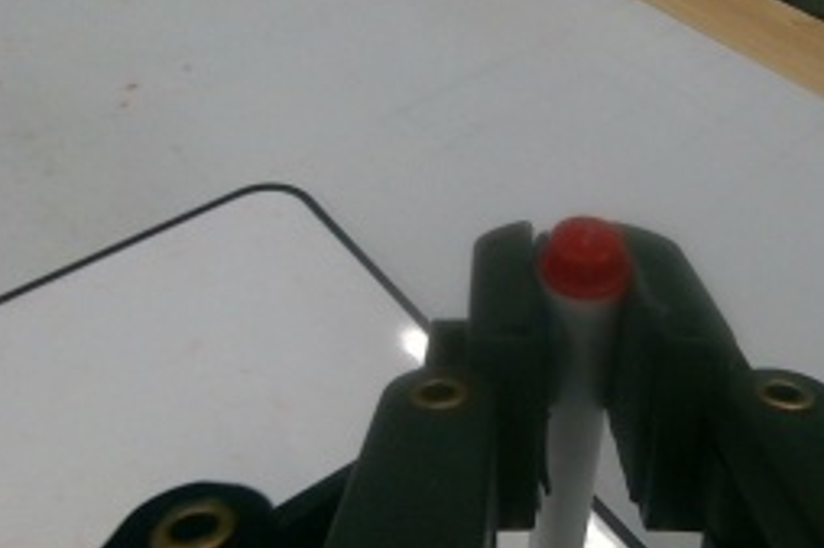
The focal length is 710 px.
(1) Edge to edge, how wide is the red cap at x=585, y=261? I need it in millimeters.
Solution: That'd be about 11 mm.
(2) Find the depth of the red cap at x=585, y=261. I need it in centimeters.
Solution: 8.8 cm from the camera.
